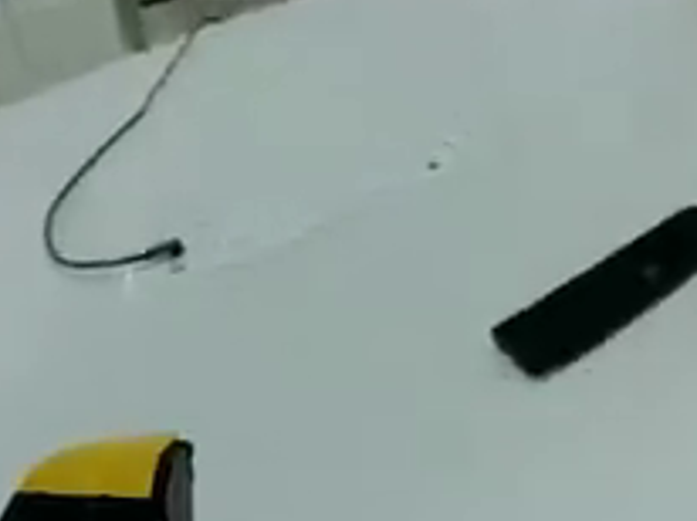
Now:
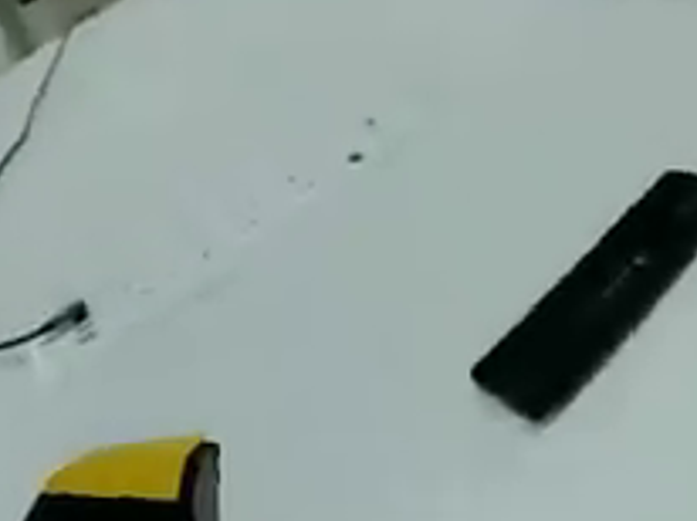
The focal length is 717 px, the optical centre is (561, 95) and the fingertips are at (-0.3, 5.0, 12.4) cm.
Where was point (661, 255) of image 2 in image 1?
[669, 268]
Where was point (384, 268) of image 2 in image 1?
[437, 253]
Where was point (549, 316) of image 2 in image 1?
[566, 300]
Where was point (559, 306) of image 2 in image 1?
[576, 293]
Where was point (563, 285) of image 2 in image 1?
[583, 278]
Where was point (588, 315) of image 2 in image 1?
[599, 303]
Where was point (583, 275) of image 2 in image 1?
[601, 273]
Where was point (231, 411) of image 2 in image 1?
[278, 354]
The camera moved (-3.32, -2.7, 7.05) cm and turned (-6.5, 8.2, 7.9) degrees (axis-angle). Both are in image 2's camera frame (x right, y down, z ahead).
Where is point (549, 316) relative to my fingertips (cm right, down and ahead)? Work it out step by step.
In image 1: (566, 300)
Lens distortion: small
Corrected for the turn = (566, 300) rotated by (6.5, -8.2, -7.9) degrees = (486, 220)
Parallax in y = 220 - 316 = -96 px
Pixels from centre = 220 - 95 = 125 px
Depth = (focal length · move down - pixels from centre · move ahead) / parallax = (717 · (-2.7) - 125 · 7.05) / (-96) = (-1935.9 - 881.25) / (-96) = -2817.15 / (-96) = 29.3 cm
Right of the camera ≈ -0.5 cm
Down from the camera ≈ 9.4 cm
Offset = (right, down, depth) - fingertips = (-0.5, 9.4, 29.3) - (-0.3, 5.0, 12.4) = (-0.2, 4.4, 16.9) cm
Is that point where the fingertips would close? no
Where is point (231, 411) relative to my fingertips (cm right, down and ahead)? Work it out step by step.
In image 1: (278, 354)
Lens distortion: too large to triangulate
Depth by eye ≈ 28.5 cm
Right of the camera ≈ -15.3 cm
Down from the camera ≈ 14.7 cm
Offset = (right, down, depth) - fingertips = (-15.3, 14.7, 28.5) - (-0.3, 5.0, 12.4) = (-15.0, 9.7, 16.1) cm
Is that point where the fingertips would close? no
